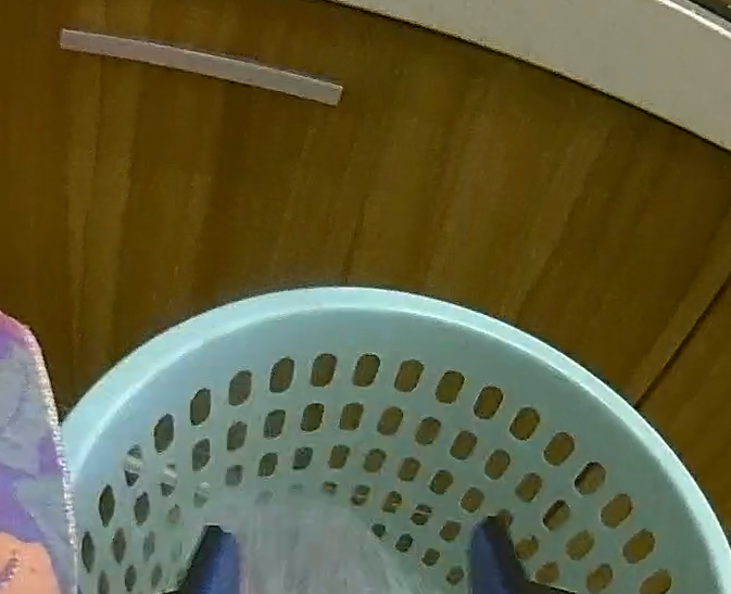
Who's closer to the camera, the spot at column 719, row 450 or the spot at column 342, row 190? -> The spot at column 342, row 190 is in front.
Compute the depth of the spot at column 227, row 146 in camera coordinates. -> It's 33.2 cm away.
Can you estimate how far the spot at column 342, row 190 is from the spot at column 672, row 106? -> It's about 16.7 cm.
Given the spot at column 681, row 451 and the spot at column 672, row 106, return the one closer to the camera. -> the spot at column 672, row 106
